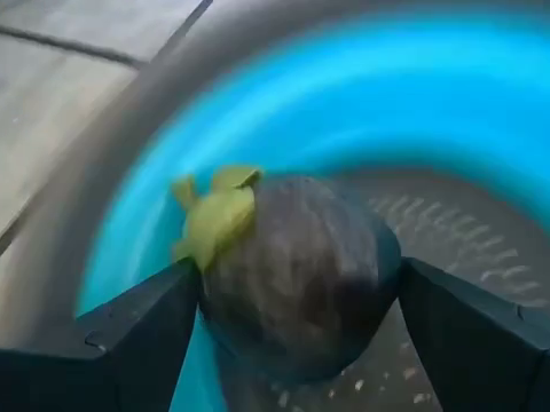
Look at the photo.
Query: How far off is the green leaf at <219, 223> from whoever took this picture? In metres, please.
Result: Estimated at 0.098 m.
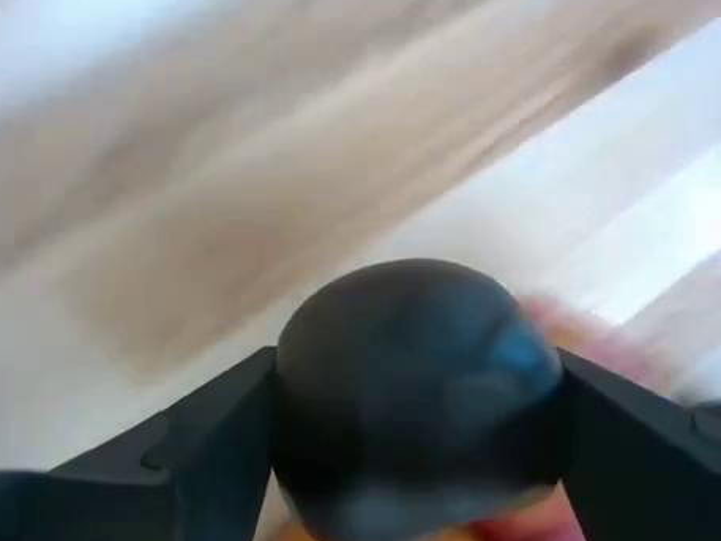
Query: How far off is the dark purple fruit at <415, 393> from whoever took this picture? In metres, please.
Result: Estimated at 0.080 m.
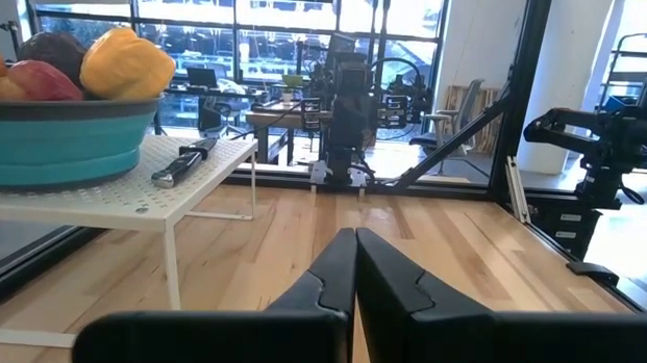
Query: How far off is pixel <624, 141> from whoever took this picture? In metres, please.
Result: Estimated at 0.698 m.
